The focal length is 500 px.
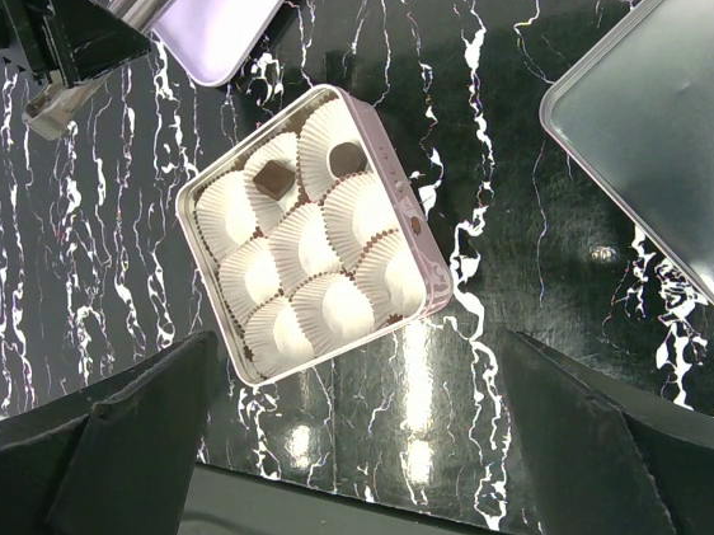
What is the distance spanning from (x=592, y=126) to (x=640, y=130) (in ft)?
0.094

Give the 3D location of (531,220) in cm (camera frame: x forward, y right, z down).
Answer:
(34.7, 12.2, -3.3)

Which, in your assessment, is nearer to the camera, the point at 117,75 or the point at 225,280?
the point at 225,280

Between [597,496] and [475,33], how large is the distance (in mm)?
347

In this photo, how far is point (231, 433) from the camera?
489 mm

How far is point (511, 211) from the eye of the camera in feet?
1.160

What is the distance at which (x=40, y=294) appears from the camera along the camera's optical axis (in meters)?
0.630

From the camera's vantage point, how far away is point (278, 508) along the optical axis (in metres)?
0.463

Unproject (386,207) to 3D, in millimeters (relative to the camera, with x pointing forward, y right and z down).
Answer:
(374, 22, -45)

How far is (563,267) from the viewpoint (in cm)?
33.9

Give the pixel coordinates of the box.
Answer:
[418,272]

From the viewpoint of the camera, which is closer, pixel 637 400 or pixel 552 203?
pixel 637 400

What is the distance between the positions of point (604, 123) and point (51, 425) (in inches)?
13.49

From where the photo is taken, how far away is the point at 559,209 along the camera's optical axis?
33.8 centimetres

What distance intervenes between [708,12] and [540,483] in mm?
317

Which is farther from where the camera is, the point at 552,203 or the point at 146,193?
the point at 146,193

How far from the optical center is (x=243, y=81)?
1.515ft

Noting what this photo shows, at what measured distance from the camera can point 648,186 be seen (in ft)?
1.023

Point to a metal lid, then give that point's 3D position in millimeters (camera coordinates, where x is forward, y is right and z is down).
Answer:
(675,132), at (303, 196, -83)
